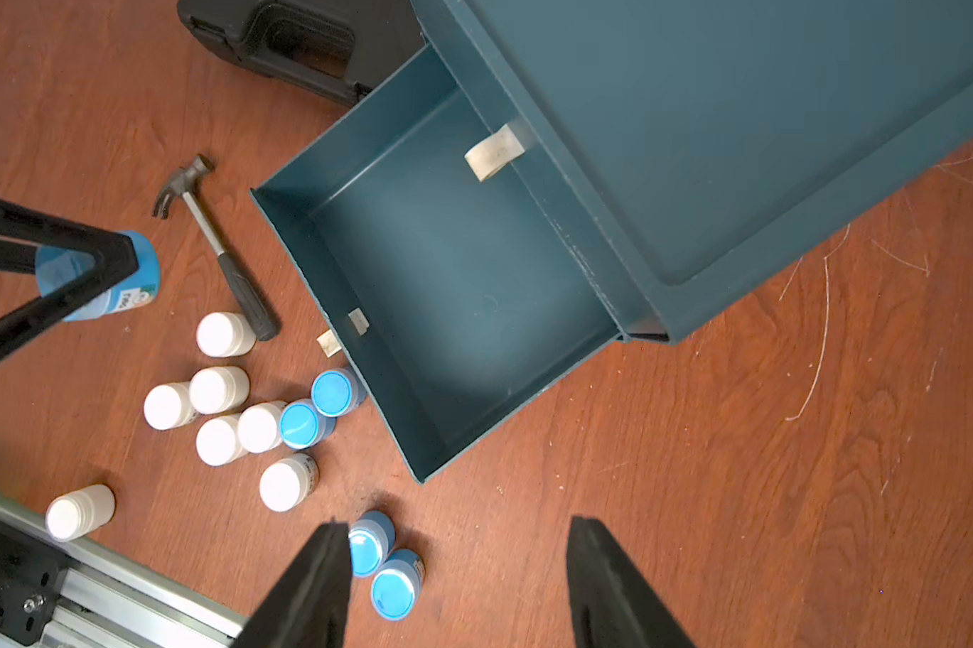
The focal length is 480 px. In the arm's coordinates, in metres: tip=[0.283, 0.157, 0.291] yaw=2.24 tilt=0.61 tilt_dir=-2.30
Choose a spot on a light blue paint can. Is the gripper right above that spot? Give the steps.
Light blue paint can: at (140, 274)
Where the gripper would land: (512, 403)
Error right in the picture ≈ -0.162 m
Error up in the picture ≈ 0.068 m
Picture right, in the arm's axes = (cos(yaw), sin(yaw)) = (cos(2.24), sin(2.24)) = (-0.620, 0.784)
Picture up, in the arm's axes = (-sin(yaw), cos(yaw)) = (-0.784, -0.620)
Move = error right * picture right + error up * picture up = -0.162 * (-0.620, 0.784) + 0.068 * (-0.784, -0.620) = (0.047, -0.169) m
Goal = tip + move = (0.283, 0.157) + (0.047, -0.169) = (0.330, -0.012) m
Distance to move = sqrt(0.047^2 + (-0.169)^2) = 0.175 m
Lined up (within 0.02 m)? 0.175 >= 0.02, so no
